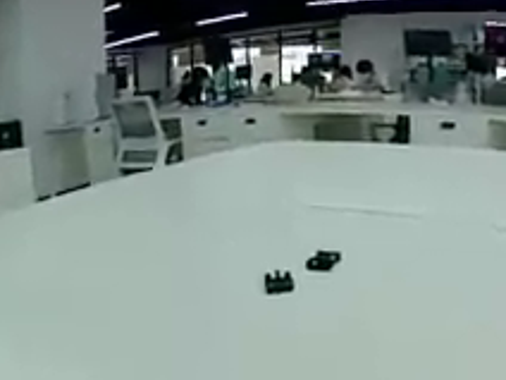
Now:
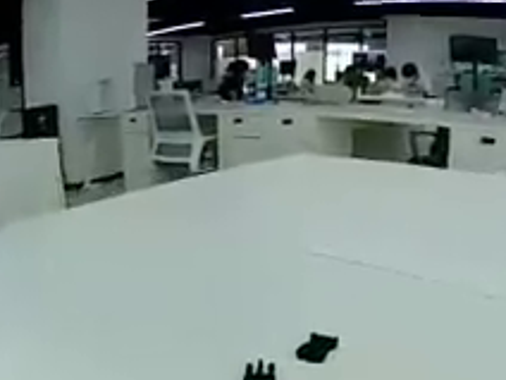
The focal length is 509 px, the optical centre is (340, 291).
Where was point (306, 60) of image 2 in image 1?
[261, 65]
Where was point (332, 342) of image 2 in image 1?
[336, 257]
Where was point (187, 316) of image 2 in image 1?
[199, 256]
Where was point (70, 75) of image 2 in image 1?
[32, 89]
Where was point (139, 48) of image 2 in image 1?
[98, 60]
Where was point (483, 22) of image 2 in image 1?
[436, 16]
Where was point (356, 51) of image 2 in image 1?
[311, 52]
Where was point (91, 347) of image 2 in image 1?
[116, 283]
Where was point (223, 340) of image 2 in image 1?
[237, 269]
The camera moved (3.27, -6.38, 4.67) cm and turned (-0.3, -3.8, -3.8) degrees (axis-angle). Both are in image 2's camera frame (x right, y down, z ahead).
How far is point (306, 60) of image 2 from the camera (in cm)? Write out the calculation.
In image 1: (261, 65)
Lens distortion: too large to triangulate
Estimated depth ≈ 560.9 cm
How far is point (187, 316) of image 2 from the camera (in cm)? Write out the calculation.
In image 1: (199, 256)
Lens distortion: too large to triangulate
Estimated depth ≈ 41.9 cm
